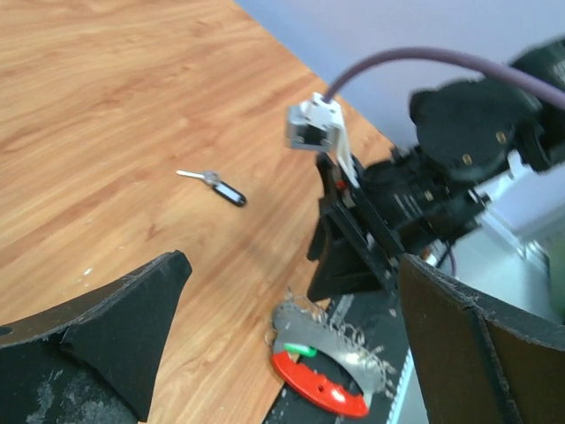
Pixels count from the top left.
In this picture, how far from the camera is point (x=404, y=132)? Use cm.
81.0
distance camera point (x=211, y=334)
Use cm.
37.1
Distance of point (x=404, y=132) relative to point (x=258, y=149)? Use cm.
40.0
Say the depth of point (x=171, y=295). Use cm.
13.8
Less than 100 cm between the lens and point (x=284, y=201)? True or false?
True
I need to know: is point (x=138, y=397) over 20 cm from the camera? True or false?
False
